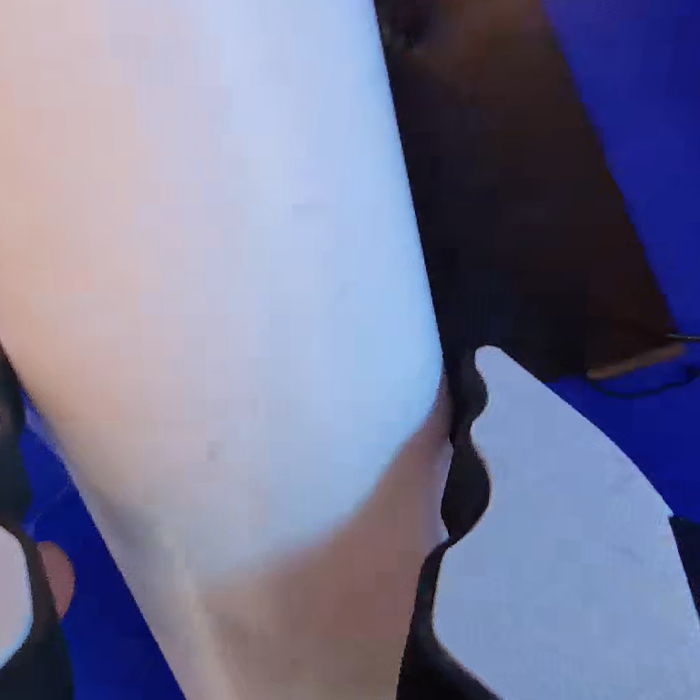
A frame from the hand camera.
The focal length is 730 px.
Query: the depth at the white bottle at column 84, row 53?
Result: approx. 79 mm
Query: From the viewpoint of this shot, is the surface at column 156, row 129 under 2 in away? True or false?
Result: false
